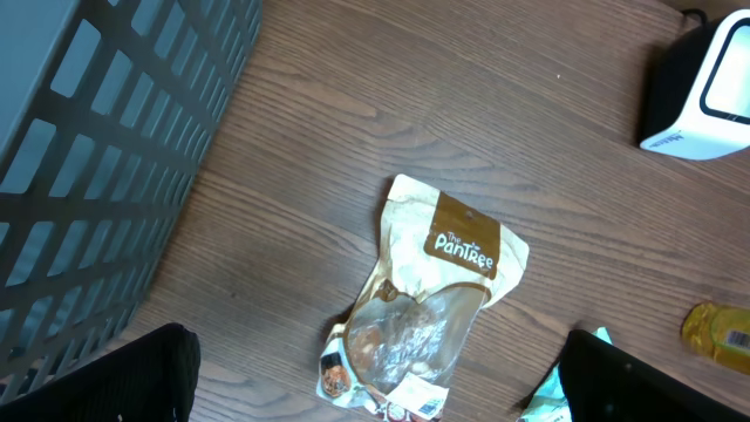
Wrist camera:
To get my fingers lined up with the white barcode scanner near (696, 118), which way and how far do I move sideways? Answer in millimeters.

Right by 301 millimeters.

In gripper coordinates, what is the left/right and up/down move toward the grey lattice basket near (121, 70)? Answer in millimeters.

Left by 109 millimeters / up by 56 millimeters.

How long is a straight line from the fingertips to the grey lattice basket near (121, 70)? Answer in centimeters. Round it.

~16 centimeters.

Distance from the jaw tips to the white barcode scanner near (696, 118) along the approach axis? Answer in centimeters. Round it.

~29 centimeters.

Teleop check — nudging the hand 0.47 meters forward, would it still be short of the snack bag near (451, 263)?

No.

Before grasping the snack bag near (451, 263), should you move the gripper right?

Yes.

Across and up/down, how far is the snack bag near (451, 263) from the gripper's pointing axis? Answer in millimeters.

Right by 66 millimeters / down by 114 millimeters.

